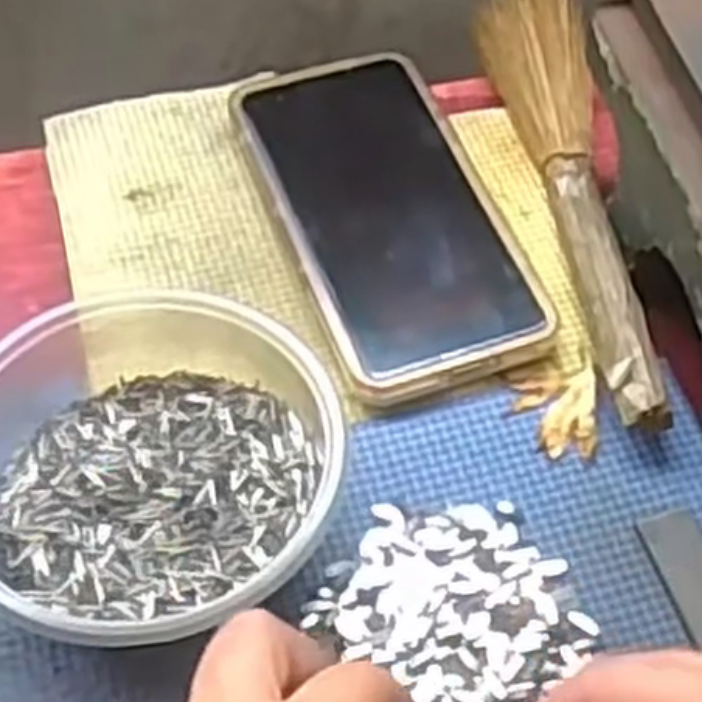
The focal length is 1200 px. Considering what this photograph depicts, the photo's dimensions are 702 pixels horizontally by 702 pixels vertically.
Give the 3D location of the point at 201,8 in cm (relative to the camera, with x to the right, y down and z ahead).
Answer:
(-7.9, -18.3, 67.0)

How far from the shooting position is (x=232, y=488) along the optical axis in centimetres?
36.5

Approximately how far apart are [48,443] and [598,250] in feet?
0.649

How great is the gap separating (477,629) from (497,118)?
0.751 ft

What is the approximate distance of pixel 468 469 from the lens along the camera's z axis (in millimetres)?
395

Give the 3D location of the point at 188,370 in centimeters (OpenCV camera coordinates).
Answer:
(-5.2, 0.7, 39.7)

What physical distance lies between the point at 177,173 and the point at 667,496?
225 mm

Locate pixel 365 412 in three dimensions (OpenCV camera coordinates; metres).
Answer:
(0.005, 0.021, 0.409)

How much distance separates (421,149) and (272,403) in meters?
0.134

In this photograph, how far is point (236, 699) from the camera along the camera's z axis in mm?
286

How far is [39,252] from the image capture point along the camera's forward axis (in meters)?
0.467

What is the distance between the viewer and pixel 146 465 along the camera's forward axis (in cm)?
36.9

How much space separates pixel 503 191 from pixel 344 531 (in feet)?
0.541

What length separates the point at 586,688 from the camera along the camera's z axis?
0.901 feet

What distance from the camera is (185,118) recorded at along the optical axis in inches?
19.54

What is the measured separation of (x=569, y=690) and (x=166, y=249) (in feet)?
0.800

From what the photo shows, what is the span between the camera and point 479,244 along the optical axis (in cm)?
43.7

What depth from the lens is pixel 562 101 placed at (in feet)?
1.586
